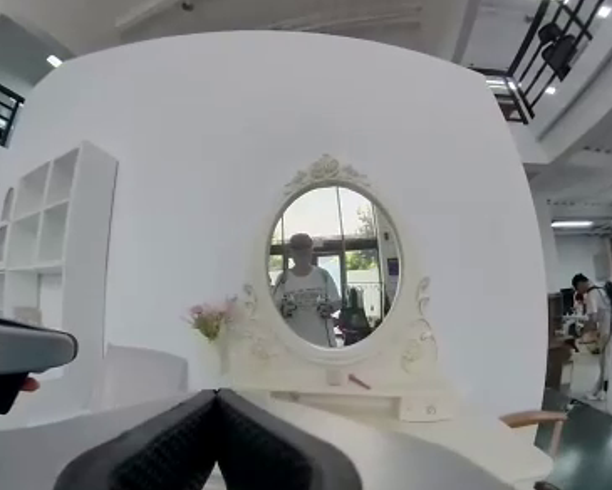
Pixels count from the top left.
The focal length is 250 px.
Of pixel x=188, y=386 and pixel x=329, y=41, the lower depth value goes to pixel x=188, y=386.
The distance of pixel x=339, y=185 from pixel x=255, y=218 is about 13 inches.
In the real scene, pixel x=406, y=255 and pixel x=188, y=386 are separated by 37 inches, point to point.
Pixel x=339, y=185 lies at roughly 38 inches from the camera.
